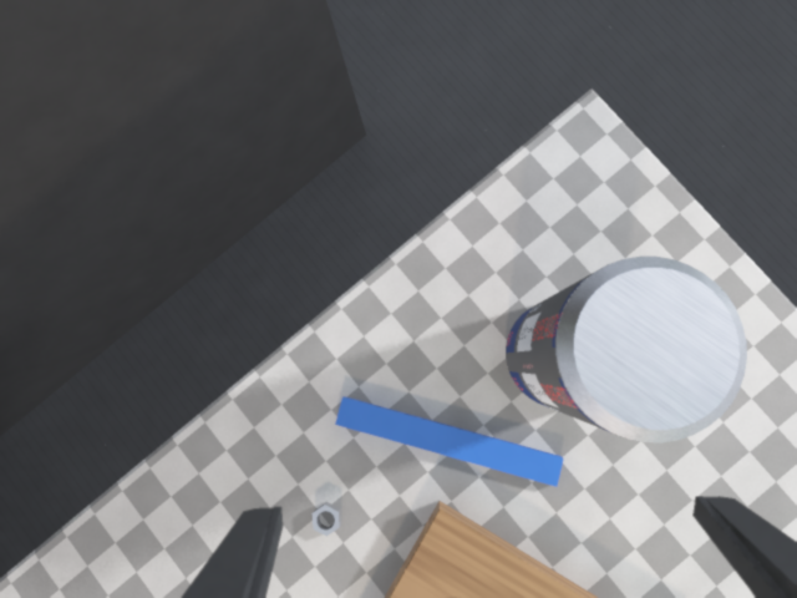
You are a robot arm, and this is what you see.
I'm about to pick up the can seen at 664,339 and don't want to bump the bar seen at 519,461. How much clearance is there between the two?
approx. 0.022 m
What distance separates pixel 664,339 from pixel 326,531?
approx. 0.193 m
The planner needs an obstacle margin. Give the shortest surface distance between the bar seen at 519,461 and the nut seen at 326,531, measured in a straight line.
approx. 0.038 m
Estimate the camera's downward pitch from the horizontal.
approx. 83°
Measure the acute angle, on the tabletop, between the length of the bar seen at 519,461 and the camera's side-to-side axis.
approx. 15°
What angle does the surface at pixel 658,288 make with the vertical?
approx. 90°
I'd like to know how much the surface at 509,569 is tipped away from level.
approx. 0°
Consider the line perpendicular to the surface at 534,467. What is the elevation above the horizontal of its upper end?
approx. 90°
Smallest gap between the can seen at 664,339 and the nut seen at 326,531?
approx. 0.106 m
